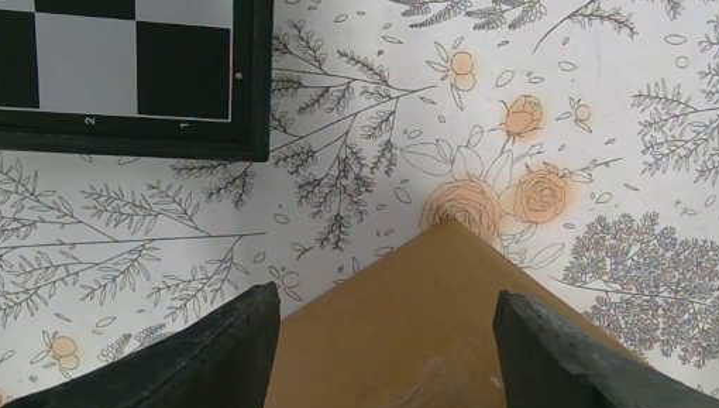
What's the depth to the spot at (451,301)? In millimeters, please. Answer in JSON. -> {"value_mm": 215}
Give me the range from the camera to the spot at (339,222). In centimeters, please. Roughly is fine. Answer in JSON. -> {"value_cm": 28}
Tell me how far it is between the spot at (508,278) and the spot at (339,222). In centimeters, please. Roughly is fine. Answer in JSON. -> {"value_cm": 10}
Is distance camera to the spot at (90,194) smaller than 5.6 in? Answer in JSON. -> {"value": false}
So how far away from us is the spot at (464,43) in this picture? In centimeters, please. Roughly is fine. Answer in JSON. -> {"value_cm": 27}
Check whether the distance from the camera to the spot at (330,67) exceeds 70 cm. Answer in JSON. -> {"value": false}
